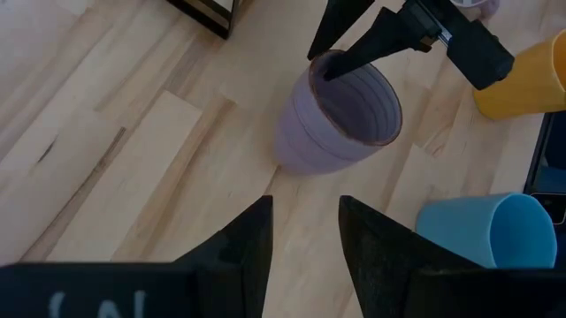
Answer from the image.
Q: Which way, left or right, would I slide the gripper in a photo edit to move it toward the pale blue-grey mug at pixel column 519, row 239?
A: right
Q: Suppose the ribbed lavender mug at pixel column 340, row 101 stays put and the pale blue-grey mug at pixel column 519, row 239 is blown toward it. Would the pale blue-grey mug at pixel column 519, row 239 drift to the right in the photo?
A: no
Q: Reading the picture as a north-up map, is the pale blue-grey mug at pixel column 519, row 239 further north than the ribbed lavender mug at pixel column 340, row 101?
A: no
